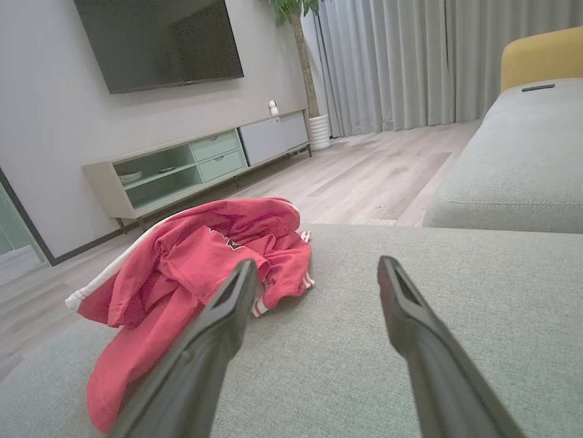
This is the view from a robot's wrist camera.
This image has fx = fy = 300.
Q: So which is further, the spot at pixel [438, 25] or the garment located at [190, 267]?
A: The spot at pixel [438, 25] is further.
Q: How far does the garment located at [190, 267] sit from the spot at pixel [438, 25]?
A: Somewhere around 12.3 ft.
Q: Of the two, the spot at pixel [523, 112] and the spot at pixel [252, 179], which is closest to the camera?
A: The spot at pixel [523, 112] is closer to the camera.
Q: Is the spot at pixel [401, 246] or the spot at pixel [27, 166] the nearer one?
A: The spot at pixel [401, 246] is closer.
